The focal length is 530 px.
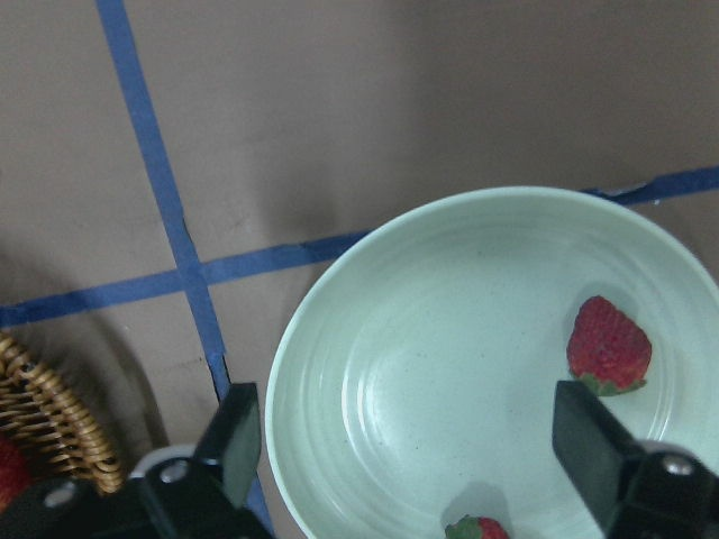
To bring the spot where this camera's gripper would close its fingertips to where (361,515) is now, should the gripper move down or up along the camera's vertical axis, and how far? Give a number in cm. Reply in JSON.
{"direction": "down", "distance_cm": 7.6}

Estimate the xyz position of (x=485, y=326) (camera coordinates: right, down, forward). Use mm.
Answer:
(50, 25, 224)

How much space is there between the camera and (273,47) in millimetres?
198

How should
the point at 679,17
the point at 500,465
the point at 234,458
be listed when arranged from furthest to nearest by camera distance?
1. the point at 500,465
2. the point at 679,17
3. the point at 234,458

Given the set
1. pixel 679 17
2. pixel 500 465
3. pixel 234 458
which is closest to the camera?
pixel 234 458

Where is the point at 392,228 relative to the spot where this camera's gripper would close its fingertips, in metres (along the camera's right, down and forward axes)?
(-0.003, -0.053, 0.033)

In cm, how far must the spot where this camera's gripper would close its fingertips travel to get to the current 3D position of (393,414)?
8.0

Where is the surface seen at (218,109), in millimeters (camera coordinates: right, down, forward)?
(-58, -61, 204)

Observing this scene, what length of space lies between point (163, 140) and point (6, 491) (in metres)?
0.154

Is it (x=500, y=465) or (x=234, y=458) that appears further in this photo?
(x=500, y=465)

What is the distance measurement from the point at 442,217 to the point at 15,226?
0.174 metres

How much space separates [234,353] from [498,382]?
11.7 cm

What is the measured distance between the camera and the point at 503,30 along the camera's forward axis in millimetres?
197

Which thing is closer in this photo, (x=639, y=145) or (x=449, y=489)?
(x=639, y=145)

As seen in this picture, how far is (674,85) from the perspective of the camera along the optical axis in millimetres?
203

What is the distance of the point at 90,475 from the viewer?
22.7 centimetres

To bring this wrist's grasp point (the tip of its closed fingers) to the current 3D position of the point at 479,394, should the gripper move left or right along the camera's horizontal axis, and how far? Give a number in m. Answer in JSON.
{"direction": "right", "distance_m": 0.037}

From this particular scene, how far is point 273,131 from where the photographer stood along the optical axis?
20.6 centimetres

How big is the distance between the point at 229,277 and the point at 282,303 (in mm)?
25

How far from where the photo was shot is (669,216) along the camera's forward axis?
217 millimetres

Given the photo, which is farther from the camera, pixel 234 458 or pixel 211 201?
pixel 211 201

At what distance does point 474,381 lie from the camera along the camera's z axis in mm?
231

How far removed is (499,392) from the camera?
0.233m

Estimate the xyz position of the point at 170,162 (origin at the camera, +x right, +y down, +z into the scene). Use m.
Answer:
(-0.079, -0.042, 0.209)

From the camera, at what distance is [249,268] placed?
0.726 ft

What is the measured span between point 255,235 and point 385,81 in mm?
80

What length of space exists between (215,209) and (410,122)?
8.6 centimetres
